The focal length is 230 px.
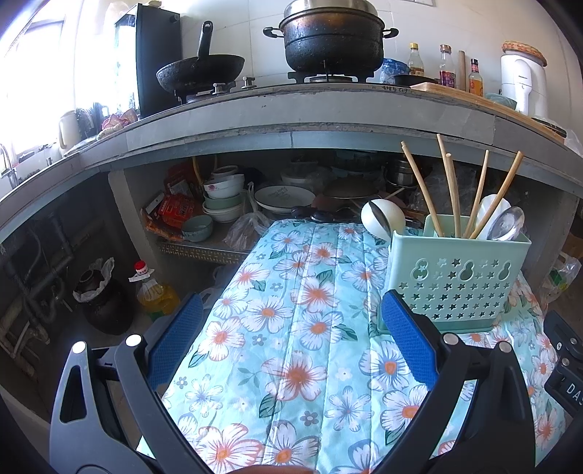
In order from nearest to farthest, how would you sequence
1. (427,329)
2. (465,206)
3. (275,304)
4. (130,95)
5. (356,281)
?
(427,329) < (275,304) < (356,281) < (465,206) < (130,95)

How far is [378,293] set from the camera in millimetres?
304

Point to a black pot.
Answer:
(331, 39)

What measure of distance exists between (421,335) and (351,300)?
24.2 cm

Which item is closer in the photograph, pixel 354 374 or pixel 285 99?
pixel 354 374

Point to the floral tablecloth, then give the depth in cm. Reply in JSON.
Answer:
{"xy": [292, 328], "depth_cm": 26.6}

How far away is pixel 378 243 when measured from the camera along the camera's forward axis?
401 millimetres

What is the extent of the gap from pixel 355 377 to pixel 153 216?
0.76 metres

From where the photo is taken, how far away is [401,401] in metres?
0.17

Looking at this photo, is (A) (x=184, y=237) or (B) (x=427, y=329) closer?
(B) (x=427, y=329)

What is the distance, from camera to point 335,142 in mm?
372

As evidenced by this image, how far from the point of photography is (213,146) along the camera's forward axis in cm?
42.5

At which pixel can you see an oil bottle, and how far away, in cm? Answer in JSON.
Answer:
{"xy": [153, 288], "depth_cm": 66.3}

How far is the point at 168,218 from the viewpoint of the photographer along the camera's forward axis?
2.291ft

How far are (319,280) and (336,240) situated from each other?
0.12m

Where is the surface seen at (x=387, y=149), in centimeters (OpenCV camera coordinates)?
(17.3, -15.6, 35.3)

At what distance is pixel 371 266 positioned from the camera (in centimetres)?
35.1

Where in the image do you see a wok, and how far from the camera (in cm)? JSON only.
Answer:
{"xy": [200, 72], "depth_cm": 46.1}

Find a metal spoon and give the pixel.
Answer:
[507,224]

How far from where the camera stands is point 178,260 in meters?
0.83

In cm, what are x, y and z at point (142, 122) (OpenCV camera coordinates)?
(-34.9, -26.4, 38.4)

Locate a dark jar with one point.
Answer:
(101,303)

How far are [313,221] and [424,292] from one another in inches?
12.22
